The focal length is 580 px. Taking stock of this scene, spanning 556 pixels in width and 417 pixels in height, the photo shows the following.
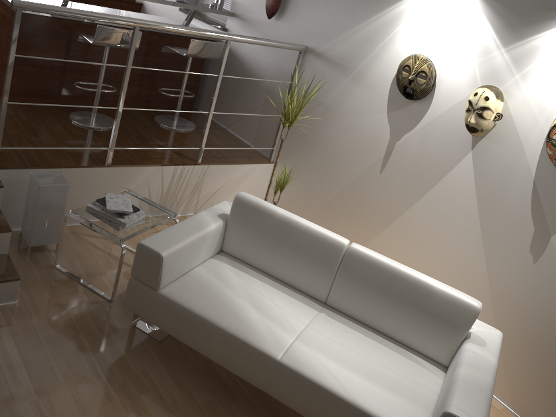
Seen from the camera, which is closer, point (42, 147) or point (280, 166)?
point (42, 147)

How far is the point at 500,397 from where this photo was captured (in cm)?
369

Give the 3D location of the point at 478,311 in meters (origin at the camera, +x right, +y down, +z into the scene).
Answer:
(1.00, 0.50, 3.06)

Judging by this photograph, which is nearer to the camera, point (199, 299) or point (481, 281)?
point (199, 299)

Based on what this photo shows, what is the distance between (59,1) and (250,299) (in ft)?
11.5

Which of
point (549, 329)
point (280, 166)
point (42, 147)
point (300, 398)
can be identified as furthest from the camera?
point (280, 166)

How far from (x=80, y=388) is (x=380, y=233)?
2260mm

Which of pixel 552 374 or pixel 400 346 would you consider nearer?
pixel 400 346

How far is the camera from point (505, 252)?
11.7 ft

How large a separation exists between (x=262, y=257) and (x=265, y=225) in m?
0.18

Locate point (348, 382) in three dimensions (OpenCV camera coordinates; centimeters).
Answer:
(32, 77, 280)

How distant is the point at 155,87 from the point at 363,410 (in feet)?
12.2

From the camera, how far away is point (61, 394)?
2.79 meters

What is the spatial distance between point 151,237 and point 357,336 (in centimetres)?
118

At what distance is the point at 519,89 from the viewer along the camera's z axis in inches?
133

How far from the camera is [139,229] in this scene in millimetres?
3485

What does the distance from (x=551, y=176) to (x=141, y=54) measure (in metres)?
3.57

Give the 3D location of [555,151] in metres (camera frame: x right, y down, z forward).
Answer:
(1.52, -0.32, 3.22)

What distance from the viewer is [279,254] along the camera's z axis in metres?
3.39

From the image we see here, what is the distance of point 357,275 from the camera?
10.6ft

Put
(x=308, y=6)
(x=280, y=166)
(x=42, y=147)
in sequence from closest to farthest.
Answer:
(x=42, y=147) < (x=308, y=6) < (x=280, y=166)

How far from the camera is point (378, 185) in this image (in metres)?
4.22

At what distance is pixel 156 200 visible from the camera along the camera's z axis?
446cm
